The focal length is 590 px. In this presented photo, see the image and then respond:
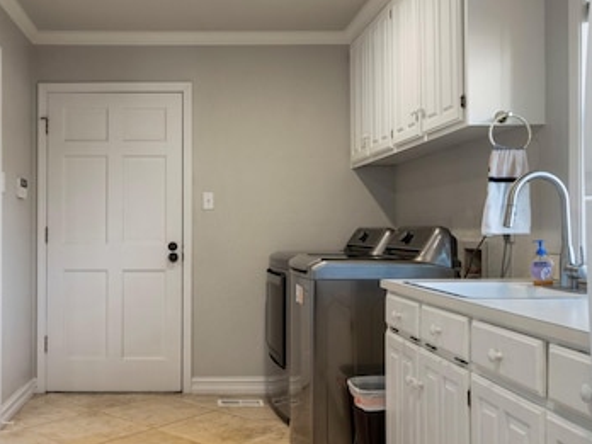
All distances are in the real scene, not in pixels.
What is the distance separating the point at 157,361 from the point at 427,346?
239 centimetres

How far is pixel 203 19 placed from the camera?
3693 millimetres

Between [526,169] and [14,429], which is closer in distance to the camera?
[526,169]

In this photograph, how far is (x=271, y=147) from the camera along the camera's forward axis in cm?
409

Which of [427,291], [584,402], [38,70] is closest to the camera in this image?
[584,402]

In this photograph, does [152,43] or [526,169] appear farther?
[152,43]

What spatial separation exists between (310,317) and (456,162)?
3.72 feet

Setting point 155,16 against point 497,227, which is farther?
point 155,16

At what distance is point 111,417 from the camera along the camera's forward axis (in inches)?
134

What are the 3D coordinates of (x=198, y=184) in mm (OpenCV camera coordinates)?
(-677, -257, 4010)

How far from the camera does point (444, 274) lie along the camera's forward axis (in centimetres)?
292

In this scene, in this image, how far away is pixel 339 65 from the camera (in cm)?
416

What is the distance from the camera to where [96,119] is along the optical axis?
3.90m

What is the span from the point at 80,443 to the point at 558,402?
2426 millimetres

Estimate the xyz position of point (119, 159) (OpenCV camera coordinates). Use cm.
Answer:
(-121, -43, 393)

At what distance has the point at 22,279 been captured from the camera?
3562 mm

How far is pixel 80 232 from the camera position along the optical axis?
388 cm

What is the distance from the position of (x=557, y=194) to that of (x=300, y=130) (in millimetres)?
2028

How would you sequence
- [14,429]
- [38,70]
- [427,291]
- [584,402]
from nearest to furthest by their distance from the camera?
[584,402]
[427,291]
[14,429]
[38,70]

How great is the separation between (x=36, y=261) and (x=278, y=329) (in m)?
1.70

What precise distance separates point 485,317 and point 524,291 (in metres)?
0.61

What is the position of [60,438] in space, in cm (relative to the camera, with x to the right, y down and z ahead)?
(-126, 116, 302)

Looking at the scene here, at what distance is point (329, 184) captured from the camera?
4.14 m
